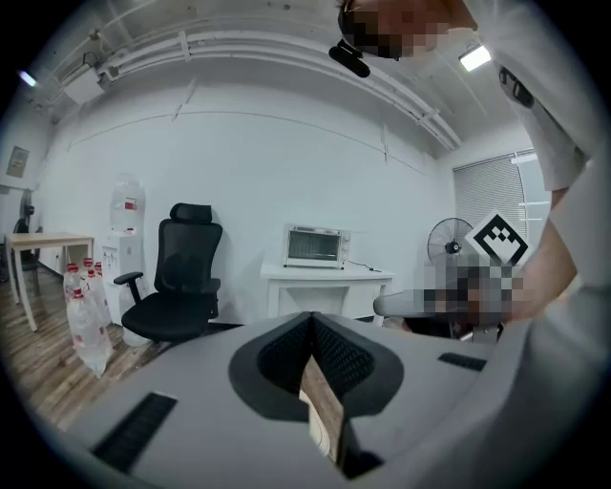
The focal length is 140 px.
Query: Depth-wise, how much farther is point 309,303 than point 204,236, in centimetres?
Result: Point 309,303 is farther by 35.3cm.
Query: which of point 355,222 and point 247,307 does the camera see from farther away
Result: Farther: point 355,222
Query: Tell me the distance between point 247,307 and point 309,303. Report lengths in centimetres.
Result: Straight line: 57.4cm.
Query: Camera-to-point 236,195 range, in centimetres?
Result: It's 110.0cm away.
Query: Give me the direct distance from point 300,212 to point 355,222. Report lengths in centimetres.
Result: Around 57.7cm, point to point.
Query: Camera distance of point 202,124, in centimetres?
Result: Roughly 96.0cm.
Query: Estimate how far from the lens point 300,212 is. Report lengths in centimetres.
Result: 125.2cm from the camera.
